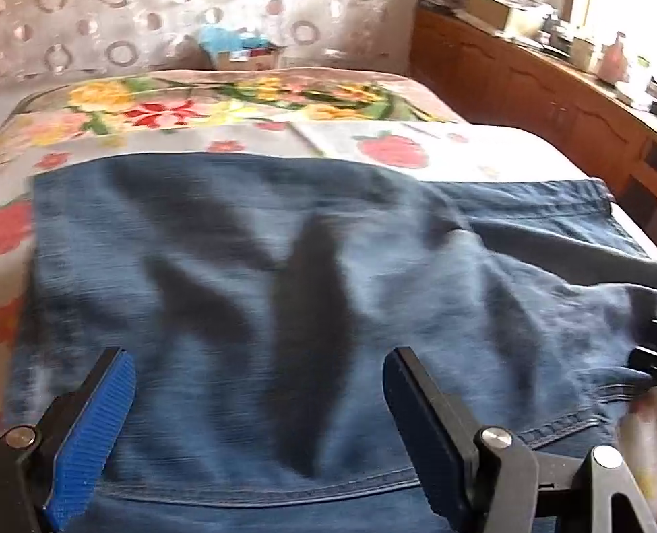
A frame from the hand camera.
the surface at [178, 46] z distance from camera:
1702 mm
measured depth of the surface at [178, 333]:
181 mm
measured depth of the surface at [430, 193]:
279 mm
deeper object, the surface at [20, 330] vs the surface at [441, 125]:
the surface at [441, 125]
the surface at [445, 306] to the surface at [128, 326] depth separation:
29 mm
